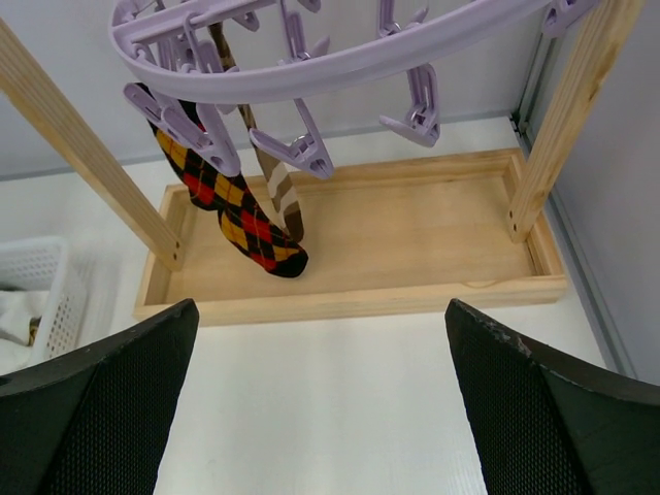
How far does the camera sit from the spot at pixel (492,410), in mm? Digits only.
Answer: 109
Along the viewing direction, how far away is the spot at pixel (42,191), in mm? Digits only.
Answer: 788
Find the distance between the spot at pixel (113,450) and the camera. [mm] Digits only.
Answer: 91
Depth to the spot at pixel (497,364), please. [mm] Digits only.
Answer: 106
